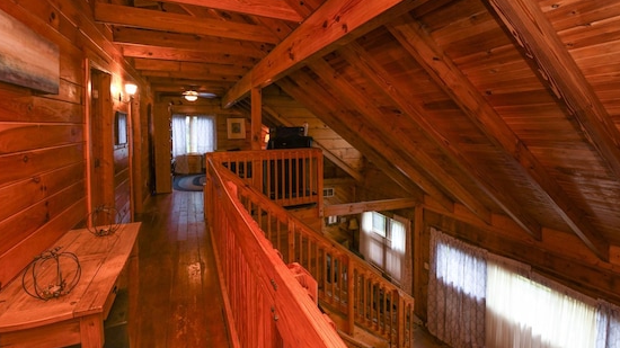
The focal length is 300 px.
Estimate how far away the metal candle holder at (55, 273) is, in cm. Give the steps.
Edge pixels: (21, 274), (81, 274)
True size: about 31.6 cm
Size in the image = 81 - 21 = 60 px
Depth = focal length * true size / size in the image = 300 * 31.6 / 60 = 158.0 cm
